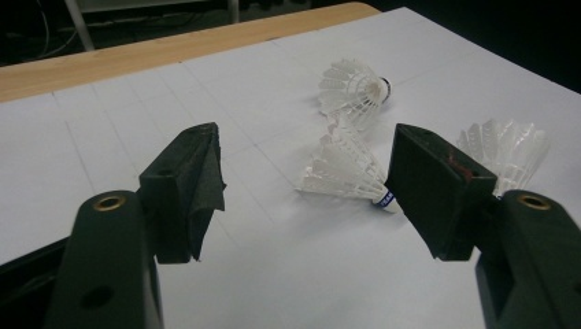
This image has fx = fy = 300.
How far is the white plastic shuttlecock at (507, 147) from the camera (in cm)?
21.4
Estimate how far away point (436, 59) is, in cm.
39.8
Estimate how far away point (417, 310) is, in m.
0.176
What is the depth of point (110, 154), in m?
0.227
